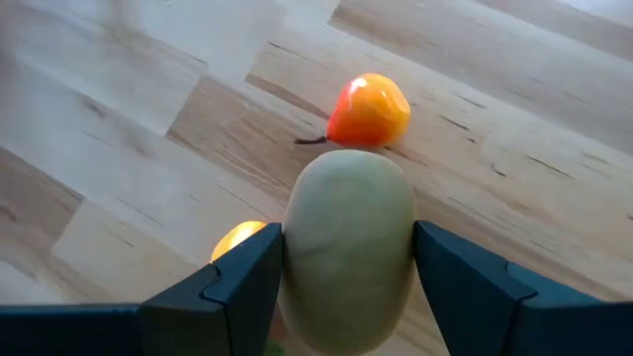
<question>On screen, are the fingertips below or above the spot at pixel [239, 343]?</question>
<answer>Above</answer>
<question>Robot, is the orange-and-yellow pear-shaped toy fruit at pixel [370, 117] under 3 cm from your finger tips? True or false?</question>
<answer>False</answer>
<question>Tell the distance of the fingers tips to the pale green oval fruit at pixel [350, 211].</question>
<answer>Roughly 13 mm</answer>
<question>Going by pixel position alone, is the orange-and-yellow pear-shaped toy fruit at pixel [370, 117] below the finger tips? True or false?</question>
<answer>False</answer>
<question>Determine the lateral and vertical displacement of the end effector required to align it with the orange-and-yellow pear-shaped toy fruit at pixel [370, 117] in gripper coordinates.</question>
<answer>7 mm right, then 35 mm up</answer>
